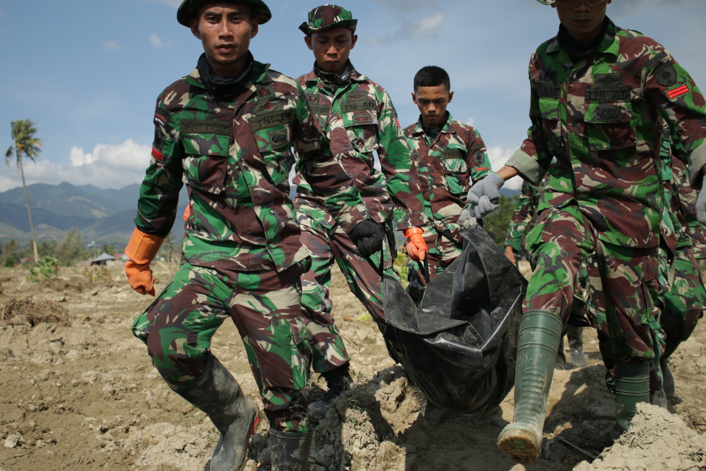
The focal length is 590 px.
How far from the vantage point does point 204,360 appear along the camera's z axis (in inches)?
101

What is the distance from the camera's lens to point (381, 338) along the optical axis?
6367 mm

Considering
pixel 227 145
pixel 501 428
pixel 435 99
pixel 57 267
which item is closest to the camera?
pixel 227 145

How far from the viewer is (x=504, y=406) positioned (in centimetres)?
409

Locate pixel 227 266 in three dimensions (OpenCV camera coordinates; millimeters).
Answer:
(-552, 133, 2553)

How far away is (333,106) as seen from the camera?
14.2 feet

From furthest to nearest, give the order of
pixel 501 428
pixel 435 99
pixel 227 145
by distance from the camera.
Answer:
pixel 435 99 > pixel 501 428 > pixel 227 145

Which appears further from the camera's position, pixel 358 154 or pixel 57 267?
pixel 57 267

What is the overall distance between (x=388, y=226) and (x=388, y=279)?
1.15 metres

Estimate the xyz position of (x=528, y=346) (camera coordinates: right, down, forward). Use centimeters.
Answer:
(67, 42, 227)

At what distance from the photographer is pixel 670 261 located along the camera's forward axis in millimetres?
3311

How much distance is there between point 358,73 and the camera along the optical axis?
4.45 metres

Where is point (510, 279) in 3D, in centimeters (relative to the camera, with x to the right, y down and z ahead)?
(77, 22, 290)

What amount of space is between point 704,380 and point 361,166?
136 inches

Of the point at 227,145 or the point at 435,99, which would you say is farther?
the point at 435,99

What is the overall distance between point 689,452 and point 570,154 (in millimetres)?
1356

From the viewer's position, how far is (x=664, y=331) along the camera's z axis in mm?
4105

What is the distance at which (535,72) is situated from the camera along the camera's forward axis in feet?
9.64

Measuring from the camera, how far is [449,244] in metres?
5.55

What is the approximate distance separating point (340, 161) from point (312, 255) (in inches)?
32.1

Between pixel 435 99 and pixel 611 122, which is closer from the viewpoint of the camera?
pixel 611 122

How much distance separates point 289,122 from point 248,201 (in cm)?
42

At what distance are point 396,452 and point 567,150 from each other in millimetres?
1826
